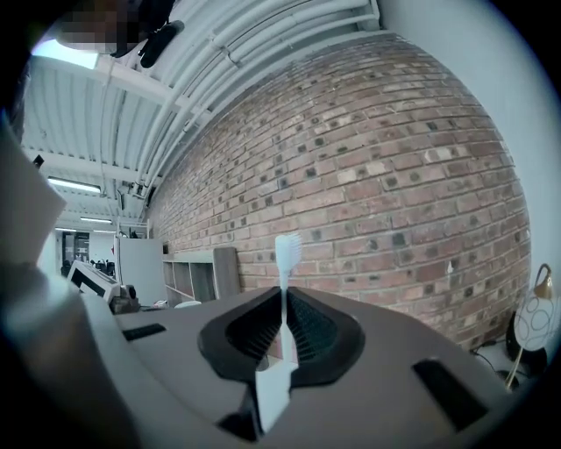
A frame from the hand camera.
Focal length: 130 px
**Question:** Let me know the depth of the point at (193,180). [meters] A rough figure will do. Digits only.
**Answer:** 0.99

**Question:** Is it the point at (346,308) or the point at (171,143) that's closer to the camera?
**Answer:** point at (346,308)

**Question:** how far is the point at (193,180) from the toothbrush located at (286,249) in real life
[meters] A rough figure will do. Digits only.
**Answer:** 1.25

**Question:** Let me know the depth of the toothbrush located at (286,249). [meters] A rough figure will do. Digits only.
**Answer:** 0.10

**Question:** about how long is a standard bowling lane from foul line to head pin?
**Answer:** about 60 feet, or 18 metres

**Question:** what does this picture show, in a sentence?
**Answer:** it's a wide-angle view from a gripper holding a light-coloured brush in an indoor space with a brick wall.

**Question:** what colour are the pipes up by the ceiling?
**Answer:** the pipes are white.

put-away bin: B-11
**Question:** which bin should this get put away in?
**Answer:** bin B-11

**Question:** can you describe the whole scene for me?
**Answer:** a gripper is holding a pale brush-like item upright over a greyish surface. behind it there's a long brick wall with white pipes running along the ceiling. some shelving and other equipment sit further back on the left, under bright ceiling lights.

